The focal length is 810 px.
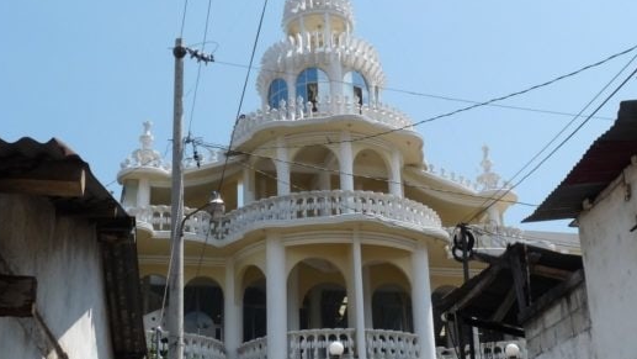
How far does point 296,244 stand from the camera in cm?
2101

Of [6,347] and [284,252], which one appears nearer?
[6,347]

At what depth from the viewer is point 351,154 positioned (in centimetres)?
2248

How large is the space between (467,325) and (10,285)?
9.79 meters

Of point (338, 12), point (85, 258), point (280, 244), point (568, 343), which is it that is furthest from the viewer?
point (338, 12)

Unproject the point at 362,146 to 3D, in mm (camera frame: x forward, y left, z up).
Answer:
(22709, -1220, 923)

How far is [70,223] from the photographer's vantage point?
6.36 meters

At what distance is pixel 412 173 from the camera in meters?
25.2

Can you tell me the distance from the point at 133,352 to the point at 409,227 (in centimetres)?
1332

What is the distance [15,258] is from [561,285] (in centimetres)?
630

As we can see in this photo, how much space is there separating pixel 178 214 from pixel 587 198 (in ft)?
20.4

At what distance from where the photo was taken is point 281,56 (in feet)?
83.0

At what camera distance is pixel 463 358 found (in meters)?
12.7

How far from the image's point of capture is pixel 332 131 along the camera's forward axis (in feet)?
73.4

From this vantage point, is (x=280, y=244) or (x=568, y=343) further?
(x=280, y=244)

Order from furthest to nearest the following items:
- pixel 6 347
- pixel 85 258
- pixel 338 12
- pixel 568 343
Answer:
pixel 338 12, pixel 568 343, pixel 85 258, pixel 6 347

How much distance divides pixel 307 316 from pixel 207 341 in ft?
15.3

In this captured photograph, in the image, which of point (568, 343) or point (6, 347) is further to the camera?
point (568, 343)

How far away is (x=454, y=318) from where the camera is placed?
1282cm

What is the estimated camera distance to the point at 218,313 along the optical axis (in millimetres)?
24370

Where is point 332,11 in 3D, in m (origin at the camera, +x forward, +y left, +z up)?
(26.22, -0.42, 5.37)

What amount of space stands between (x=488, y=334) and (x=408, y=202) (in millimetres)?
4311

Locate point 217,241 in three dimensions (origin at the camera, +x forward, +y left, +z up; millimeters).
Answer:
(21997, 2746, -1673)
